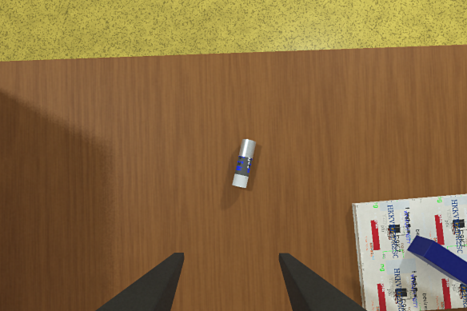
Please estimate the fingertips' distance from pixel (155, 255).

0.276 m

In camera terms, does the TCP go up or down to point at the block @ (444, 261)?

Down

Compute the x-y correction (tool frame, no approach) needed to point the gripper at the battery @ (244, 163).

Right: 0.019 m, then up: 0.015 m

